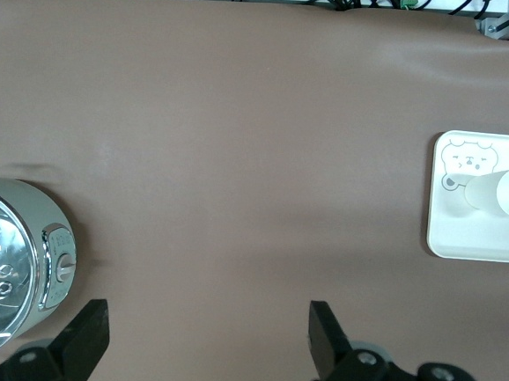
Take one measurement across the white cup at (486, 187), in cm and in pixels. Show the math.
True size ≈ 5.9 cm
Edge pixels: (486, 174), (486, 210)
Size in pixels = 210 - 174 = 36 px
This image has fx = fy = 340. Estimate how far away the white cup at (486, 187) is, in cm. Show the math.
Distance = focal length * true size / size in pixels = 340 * 5.9 / 36 = 55.7 cm
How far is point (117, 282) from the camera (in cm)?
57.6
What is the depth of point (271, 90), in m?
0.58
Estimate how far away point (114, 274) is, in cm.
57.6
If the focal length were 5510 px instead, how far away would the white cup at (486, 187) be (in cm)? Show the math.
Distance = focal length * true size / size in pixels = 5510 * 5.9 / 36 = 903.0 cm
